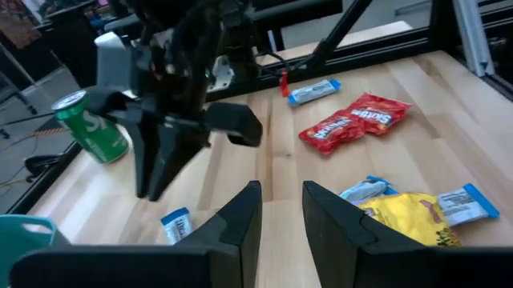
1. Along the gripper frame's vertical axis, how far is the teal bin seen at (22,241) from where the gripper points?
down by 15.8 cm
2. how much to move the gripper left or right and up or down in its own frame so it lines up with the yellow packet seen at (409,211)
right by 11.7 cm; down by 7.2 cm
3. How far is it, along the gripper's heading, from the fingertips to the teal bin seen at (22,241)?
~15.5 cm
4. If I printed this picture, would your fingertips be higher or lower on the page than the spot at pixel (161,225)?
higher
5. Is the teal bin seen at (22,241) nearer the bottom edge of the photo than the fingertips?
yes
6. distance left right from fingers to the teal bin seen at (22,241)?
left by 29.6 cm
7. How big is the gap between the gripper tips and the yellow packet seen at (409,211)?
~16.5 cm
